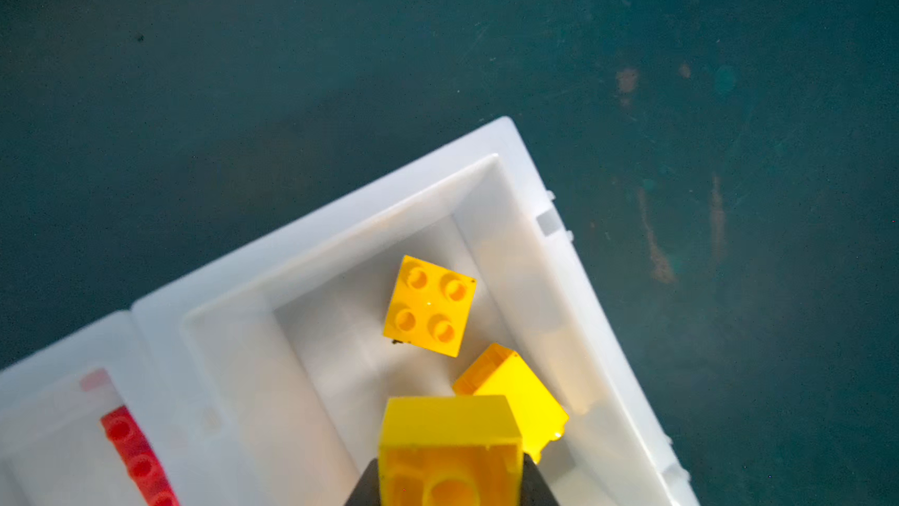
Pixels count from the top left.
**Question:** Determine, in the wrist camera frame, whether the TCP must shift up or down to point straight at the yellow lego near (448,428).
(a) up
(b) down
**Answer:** (a)

